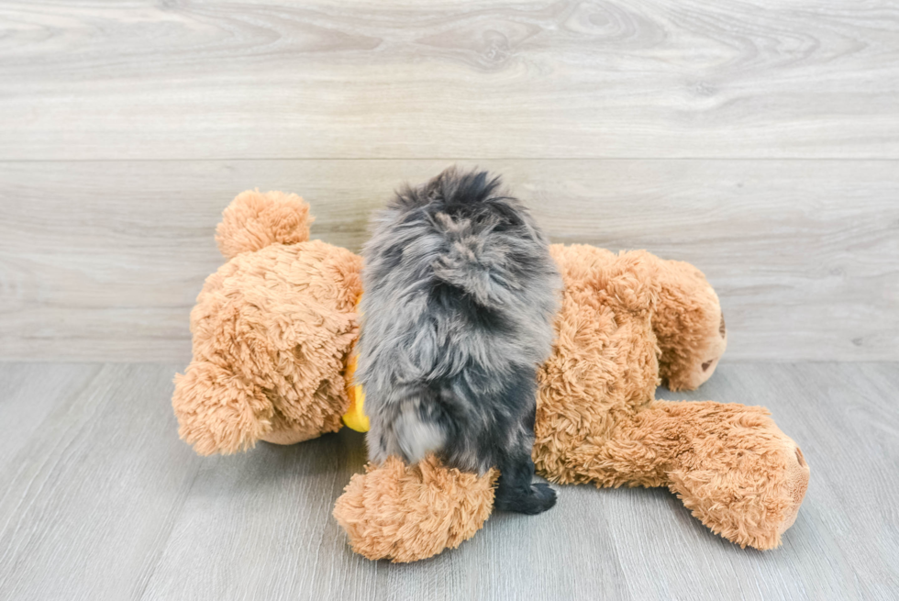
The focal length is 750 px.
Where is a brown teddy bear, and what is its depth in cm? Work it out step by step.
Location: (581, 388)
Edges: (195, 338), (801, 452)
Apparent span = √((801 - 195)² + (452 - 338)²) = 617 px
Actual span ≈ 51.0 cm
Distance from the camera = focal length · actual span / apparent span = 750 · 51.0 / 617 = 62.0 cm
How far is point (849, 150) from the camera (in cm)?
74.2
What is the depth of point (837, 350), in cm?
83.0
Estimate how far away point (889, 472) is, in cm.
67.2
